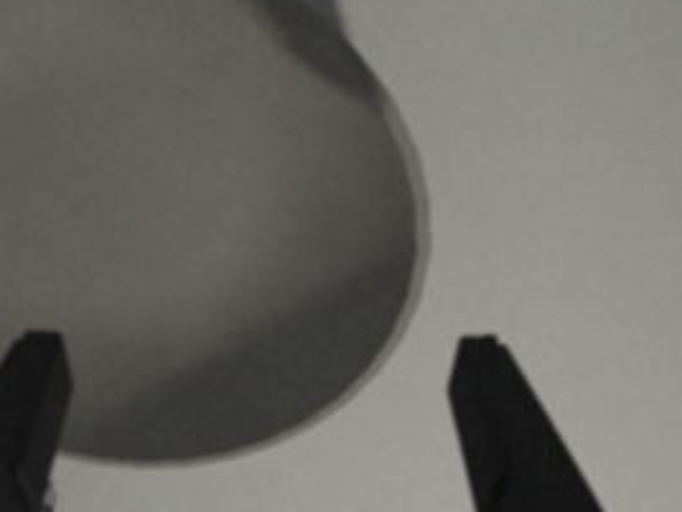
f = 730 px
Query: How much farther off is the spot at (x=545, y=345) than the spot at (x=103, y=263)? A rough figure will do.
Result: 4 cm
Query: How far from the camera would you say the bowl seen at (x=118, y=189) is? A rough figure will do.
Result: 17 cm
Query: What distance is the spot at (x=388, y=490) from the camera at? A rough figure will do.
Result: 26 cm
Query: Can you measure the spot at (x=103, y=263) to the bowl seen at (x=118, y=189)? A rough figure will do.
Result: 2 cm
